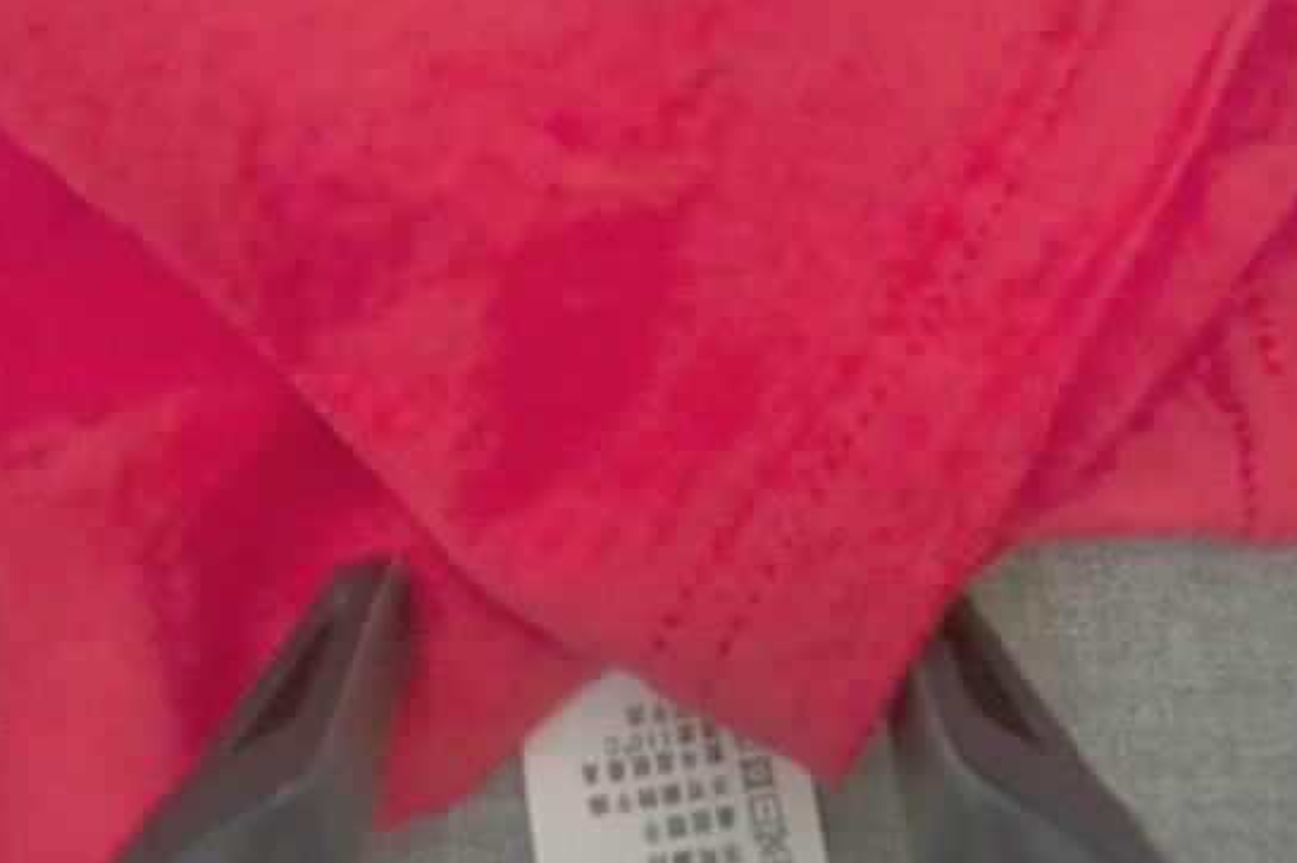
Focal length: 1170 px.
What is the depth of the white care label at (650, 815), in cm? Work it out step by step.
Actual size ≈ 2.7 cm
Edge pixels: (532, 835), (814, 788)
Apparent size = √((814 - 532)² + (835 - 788)²) = 286 px
Distance = focal length · actual size / apparent size = 1170 · 2.7 / 286 = 11.0 cm
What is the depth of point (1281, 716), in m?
0.107
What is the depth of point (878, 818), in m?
0.108
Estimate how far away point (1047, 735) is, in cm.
8.9
